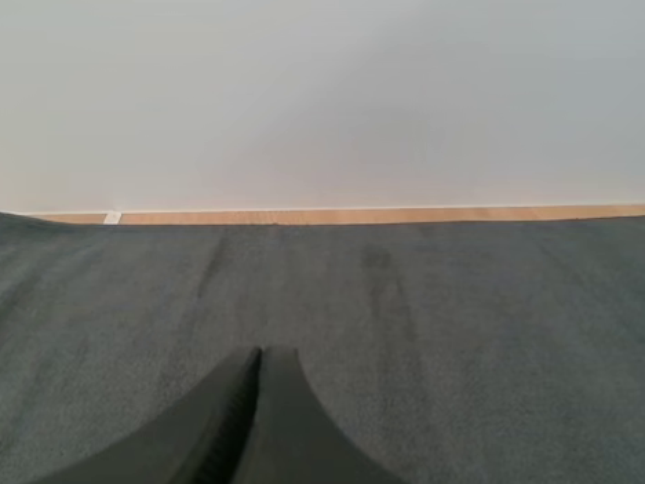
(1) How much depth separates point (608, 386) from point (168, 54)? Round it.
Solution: 11 centimetres farther.
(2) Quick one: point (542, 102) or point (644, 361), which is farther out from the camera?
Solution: The more distant is point (542, 102).
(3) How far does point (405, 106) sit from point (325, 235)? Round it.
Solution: About 13 centimetres, straight-line.
